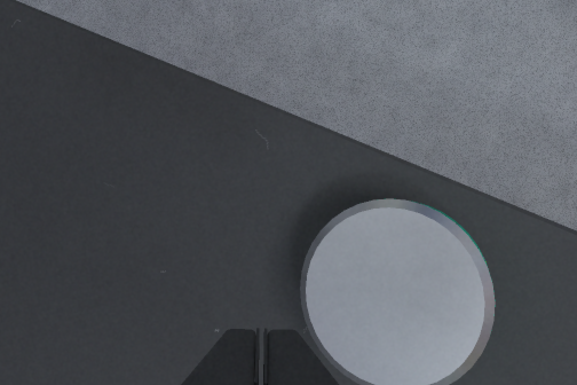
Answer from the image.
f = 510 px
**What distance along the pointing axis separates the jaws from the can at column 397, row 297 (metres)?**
0.104 m.

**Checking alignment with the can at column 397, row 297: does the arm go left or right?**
Right.

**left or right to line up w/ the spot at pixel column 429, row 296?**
Right.

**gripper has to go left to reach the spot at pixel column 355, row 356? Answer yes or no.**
No.

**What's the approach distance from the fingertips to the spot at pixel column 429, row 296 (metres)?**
0.099 m.

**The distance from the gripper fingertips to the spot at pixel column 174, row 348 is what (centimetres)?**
20.0 cm.

